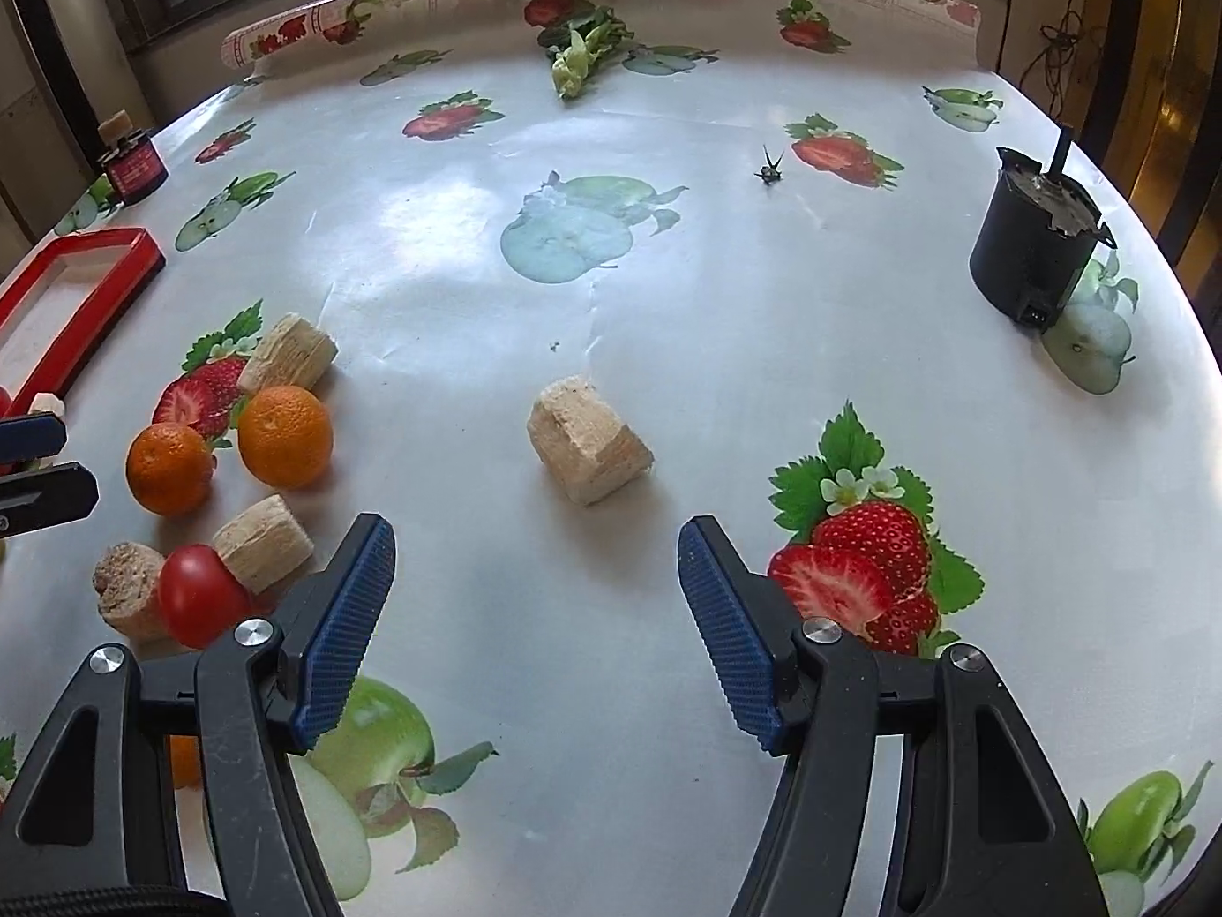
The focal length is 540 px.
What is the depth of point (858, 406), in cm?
16.4
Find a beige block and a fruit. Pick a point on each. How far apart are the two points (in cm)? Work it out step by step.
Beige block: pixel (589, 450), depth ≈ 14.1 cm
Fruit: pixel (168, 458), depth ≈ 15.9 cm
Difference in the image plane ≈ 14.4 cm
Depth difference = 15.9 − 14.1 = 1.8 cm
Distance = √(difference in the image plane² + depth difference²) = √(14.4² + 1.8²) = 14.5 cm
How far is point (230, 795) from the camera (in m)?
0.041
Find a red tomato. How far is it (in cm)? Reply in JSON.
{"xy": [202, 601], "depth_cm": 12.7}
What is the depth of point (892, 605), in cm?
12.1
